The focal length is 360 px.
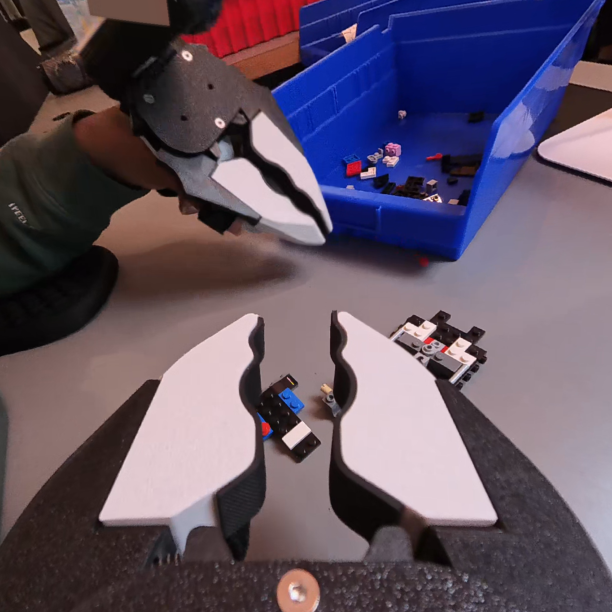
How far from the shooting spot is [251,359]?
10.0 centimetres

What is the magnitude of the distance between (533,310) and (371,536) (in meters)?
0.22

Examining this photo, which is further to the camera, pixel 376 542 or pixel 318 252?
pixel 318 252

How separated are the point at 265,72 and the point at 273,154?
1.768 ft

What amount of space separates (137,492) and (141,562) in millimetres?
13

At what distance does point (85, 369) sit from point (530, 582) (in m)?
0.32

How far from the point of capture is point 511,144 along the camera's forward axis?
0.863 ft

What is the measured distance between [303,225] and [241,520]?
22.1 cm

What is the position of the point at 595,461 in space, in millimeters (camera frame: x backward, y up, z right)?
(-169, -75, 138)

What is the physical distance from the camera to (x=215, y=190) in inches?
9.39

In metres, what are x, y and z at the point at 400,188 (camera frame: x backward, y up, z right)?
(-0.368, 0.112, 0.092)

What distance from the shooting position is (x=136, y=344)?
0.30 meters

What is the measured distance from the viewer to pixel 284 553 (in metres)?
0.17

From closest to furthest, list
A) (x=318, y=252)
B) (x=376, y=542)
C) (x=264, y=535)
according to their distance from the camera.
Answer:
(x=376, y=542) < (x=264, y=535) < (x=318, y=252)

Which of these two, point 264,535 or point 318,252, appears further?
point 318,252

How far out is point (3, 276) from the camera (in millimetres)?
326

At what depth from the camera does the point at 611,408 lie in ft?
0.61

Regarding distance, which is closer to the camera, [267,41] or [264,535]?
[264,535]

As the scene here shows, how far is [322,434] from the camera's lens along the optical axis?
0.21 metres

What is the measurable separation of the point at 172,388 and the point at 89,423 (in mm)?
207

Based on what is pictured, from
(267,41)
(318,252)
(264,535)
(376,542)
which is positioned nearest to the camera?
(376,542)

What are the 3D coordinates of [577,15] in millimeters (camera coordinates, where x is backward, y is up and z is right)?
(-367, 264, 248)

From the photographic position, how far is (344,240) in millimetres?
341
